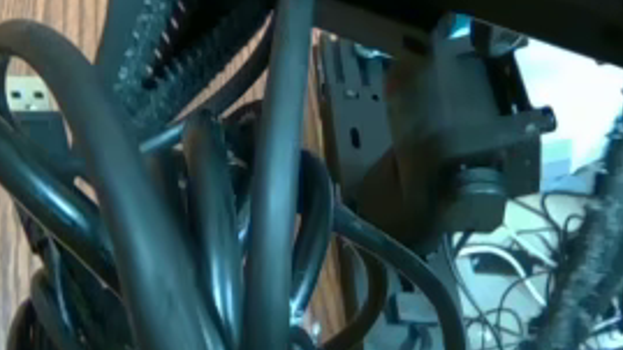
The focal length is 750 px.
<question>More than 0.15 m between the camera and the spot at pixel [512, 156]?
(A) No
(B) Yes</question>
<answer>B</answer>
<question>What depth would a depth sensor at the camera report for the spot at pixel [123, 19]?
(A) 0.16 m
(B) 0.27 m</question>
<answer>A</answer>
<question>Estimate the real-world distance between the spot at pixel [617, 239] and the spot at pixel [573, 15].
(A) 0.02 m
(B) 0.05 m
(C) 0.03 m</question>
<answer>B</answer>
<question>how far apart the spot at pixel [123, 19] and the spot at pixel [242, 260]
(A) 0.09 m
(B) 0.06 m
(C) 0.04 m
(D) 0.14 m</question>
<answer>A</answer>
<question>From the camera, how far is the spot at pixel [573, 15]?
(A) 0.04 m
(B) 0.15 m
(C) 0.06 m
(D) 0.09 m</question>
<answer>B</answer>
<question>between the spot at pixel [408, 318] and the spot at pixel [617, 239] which is further from camera
(A) the spot at pixel [408, 318]
(B) the spot at pixel [617, 239]</question>
<answer>A</answer>
<question>From where this photo was taken, how far away is the spot at pixel [589, 321]?
(A) 0.03 m
(B) 0.13 m
(C) 0.06 m
(D) 0.01 m</question>
<answer>B</answer>
